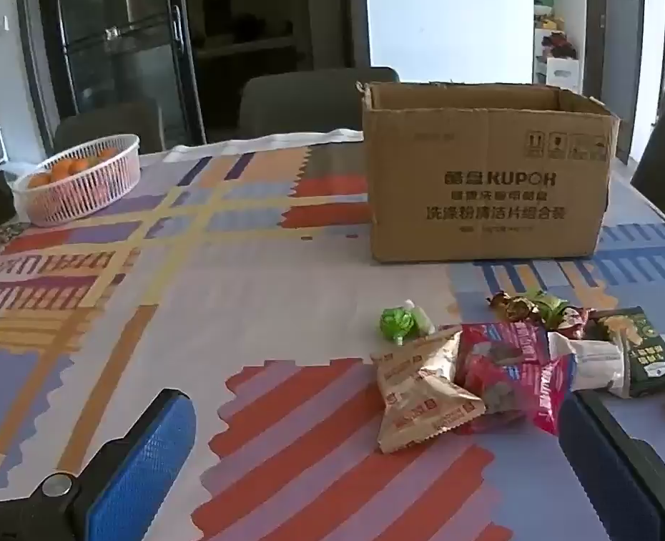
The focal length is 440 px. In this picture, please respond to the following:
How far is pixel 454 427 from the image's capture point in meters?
0.262

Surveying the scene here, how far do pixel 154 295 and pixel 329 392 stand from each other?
0.227m

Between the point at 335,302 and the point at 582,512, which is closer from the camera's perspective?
the point at 582,512

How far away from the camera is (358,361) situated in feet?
1.063

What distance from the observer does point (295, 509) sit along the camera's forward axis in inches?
8.94

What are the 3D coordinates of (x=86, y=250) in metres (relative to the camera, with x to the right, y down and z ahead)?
(-0.338, -0.027, 0.536)

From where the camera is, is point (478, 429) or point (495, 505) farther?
point (478, 429)

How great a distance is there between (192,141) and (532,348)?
1.818 metres

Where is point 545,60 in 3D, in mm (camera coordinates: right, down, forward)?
(1767, -1797, 3110)

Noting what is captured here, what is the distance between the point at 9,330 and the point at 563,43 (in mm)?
4100

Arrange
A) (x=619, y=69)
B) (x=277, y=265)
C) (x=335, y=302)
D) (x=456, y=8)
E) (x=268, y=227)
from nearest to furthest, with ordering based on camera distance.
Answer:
1. (x=335, y=302)
2. (x=277, y=265)
3. (x=268, y=227)
4. (x=456, y=8)
5. (x=619, y=69)

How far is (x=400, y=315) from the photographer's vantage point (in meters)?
0.328

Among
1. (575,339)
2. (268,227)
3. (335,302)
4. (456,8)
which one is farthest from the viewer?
(456,8)

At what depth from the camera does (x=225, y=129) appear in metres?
1.892

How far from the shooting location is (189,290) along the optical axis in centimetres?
42.6

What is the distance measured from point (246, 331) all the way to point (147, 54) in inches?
68.43

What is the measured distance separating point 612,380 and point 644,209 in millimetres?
357

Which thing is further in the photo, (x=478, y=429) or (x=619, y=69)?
(x=619, y=69)

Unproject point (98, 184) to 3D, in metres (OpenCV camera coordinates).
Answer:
(-0.381, -0.135, 0.630)

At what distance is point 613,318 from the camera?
29.6 cm

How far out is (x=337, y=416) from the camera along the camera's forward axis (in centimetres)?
28.3

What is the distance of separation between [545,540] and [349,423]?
0.145 metres

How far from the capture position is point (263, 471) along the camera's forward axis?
25.1 centimetres
